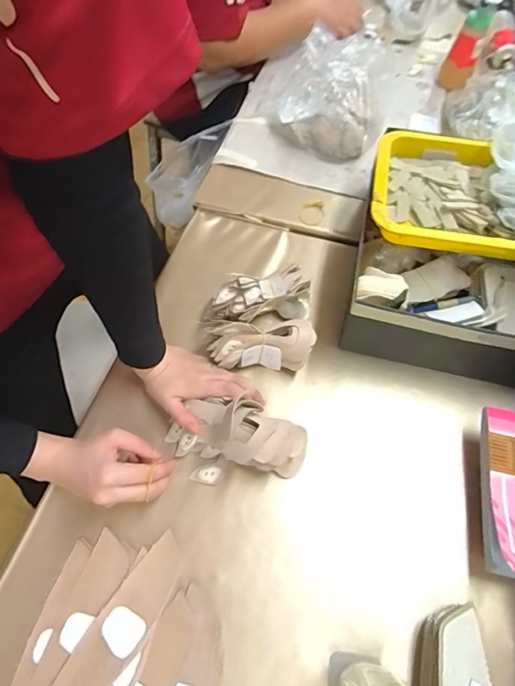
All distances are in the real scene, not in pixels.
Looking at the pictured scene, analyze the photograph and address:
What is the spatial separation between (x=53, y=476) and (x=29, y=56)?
398 millimetres

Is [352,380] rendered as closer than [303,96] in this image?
Yes

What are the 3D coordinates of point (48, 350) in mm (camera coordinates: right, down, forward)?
(-348, 12, 697)

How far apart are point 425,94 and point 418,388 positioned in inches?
25.42

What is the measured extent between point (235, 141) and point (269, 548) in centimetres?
65.8

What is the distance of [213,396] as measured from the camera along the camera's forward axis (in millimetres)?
494

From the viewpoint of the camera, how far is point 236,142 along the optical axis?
75.2 centimetres

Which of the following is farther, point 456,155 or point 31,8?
point 456,155

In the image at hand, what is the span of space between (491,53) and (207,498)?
102.0 cm

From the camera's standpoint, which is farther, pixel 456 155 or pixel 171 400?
pixel 456 155

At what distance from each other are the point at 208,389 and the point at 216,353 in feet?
0.157

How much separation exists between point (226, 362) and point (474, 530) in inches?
13.27

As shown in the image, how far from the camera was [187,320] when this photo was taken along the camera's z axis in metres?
0.578

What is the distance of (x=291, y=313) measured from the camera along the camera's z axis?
1.935 ft

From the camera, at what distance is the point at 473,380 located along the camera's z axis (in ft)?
1.774

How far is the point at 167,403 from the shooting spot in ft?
1.646

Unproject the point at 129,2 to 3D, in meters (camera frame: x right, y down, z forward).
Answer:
(-0.061, -0.162, 0.199)

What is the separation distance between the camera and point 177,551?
442 millimetres

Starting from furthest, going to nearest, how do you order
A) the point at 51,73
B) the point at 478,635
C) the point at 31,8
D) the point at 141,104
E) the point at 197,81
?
the point at 197,81, the point at 478,635, the point at 141,104, the point at 51,73, the point at 31,8

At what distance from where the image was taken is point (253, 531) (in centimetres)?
46.5

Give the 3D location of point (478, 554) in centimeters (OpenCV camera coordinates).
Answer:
(23.4, 22.4, 44.3)

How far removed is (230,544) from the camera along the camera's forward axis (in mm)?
455

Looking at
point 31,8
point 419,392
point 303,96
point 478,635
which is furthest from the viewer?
point 303,96
